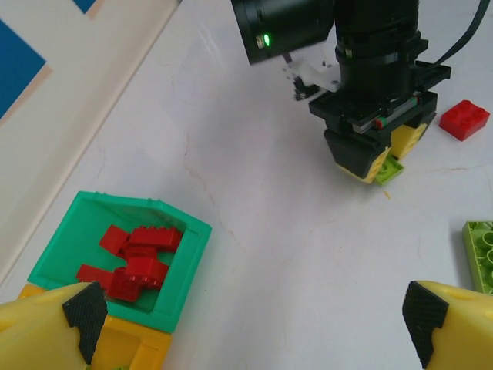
For alignment with the green open-topped plastic bin located at (72, 247), is a left correction of the hand required?
=> Yes.
distance camera the green open-topped plastic bin located at (72, 247)
(Unit: m) Answer in a sentence.
=> The camera is 0.379 m from the green open-topped plastic bin located at (72, 247).
